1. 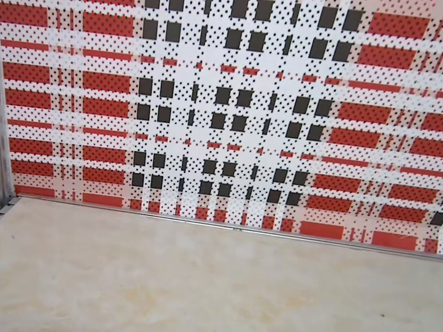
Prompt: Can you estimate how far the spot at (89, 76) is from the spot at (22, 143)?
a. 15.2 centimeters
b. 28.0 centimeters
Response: a

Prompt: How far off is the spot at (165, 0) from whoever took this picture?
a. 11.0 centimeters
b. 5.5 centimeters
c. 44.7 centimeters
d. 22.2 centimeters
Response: c

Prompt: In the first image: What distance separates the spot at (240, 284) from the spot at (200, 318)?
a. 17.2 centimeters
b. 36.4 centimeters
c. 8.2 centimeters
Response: c

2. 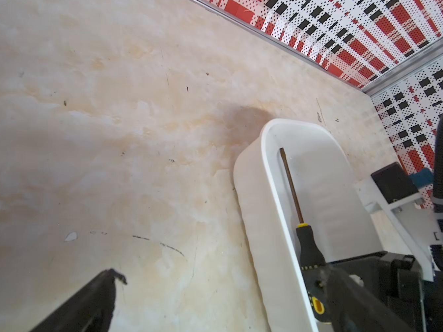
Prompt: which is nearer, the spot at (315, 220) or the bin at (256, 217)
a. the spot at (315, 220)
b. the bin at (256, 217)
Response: b

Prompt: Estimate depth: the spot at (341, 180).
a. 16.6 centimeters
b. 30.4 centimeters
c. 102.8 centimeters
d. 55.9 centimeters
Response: b

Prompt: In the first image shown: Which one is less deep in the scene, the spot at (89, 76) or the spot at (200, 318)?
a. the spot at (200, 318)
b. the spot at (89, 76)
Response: a

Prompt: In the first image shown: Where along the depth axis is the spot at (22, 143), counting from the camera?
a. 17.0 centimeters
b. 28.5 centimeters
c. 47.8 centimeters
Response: c

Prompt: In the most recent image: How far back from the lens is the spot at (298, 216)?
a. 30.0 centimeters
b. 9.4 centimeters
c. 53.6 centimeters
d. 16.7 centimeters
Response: a

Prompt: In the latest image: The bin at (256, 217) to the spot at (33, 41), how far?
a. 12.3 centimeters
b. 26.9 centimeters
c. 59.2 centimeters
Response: b

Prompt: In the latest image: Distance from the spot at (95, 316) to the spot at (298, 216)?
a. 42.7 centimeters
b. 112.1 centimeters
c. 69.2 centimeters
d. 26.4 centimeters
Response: d

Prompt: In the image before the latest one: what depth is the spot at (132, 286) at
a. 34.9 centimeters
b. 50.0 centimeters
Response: a

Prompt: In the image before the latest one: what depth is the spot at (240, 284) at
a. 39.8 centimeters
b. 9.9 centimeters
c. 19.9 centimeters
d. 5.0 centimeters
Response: a

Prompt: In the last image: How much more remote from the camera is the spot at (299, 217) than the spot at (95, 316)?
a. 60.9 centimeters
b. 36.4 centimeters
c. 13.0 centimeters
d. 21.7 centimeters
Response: d

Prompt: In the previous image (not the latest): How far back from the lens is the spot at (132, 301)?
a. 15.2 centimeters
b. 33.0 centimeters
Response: b

